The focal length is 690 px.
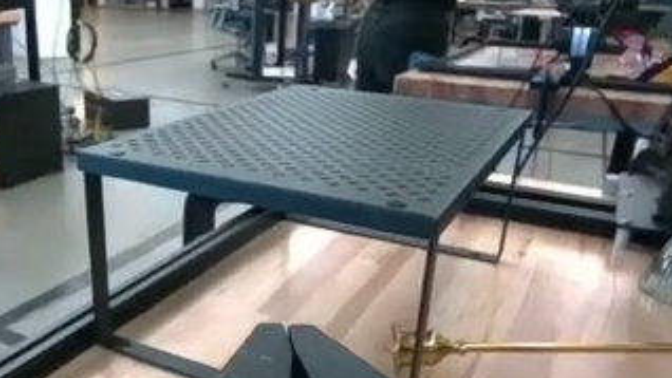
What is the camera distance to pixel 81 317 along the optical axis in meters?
0.445

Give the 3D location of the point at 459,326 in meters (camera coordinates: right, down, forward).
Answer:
(0.089, 0.101, 0.516)

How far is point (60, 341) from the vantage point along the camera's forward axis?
414mm

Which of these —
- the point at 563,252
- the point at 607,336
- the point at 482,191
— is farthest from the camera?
the point at 482,191

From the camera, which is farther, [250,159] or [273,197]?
[250,159]

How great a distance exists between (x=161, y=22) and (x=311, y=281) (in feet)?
14.592

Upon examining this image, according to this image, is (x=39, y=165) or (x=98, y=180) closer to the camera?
(x=98, y=180)

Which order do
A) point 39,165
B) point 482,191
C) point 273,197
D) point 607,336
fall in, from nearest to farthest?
point 273,197, point 607,336, point 482,191, point 39,165

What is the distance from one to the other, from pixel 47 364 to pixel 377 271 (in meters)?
0.294

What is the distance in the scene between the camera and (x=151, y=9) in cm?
460.6

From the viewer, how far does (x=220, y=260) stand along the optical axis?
589 millimetres

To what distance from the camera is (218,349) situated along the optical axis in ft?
1.477

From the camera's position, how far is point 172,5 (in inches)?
181.53

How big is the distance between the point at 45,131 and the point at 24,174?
23.1 cm

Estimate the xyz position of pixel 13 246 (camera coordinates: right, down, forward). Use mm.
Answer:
(-1262, 217, 2521)

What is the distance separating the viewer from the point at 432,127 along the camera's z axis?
0.522m

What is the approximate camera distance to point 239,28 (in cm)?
451.2

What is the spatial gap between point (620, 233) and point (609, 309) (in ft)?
0.538

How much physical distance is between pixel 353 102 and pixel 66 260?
2.120 meters

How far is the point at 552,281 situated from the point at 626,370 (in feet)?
0.446

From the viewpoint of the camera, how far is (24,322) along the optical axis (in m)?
1.989

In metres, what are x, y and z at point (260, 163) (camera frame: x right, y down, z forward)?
(-0.045, -0.014, 0.399)

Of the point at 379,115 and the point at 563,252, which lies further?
the point at 563,252
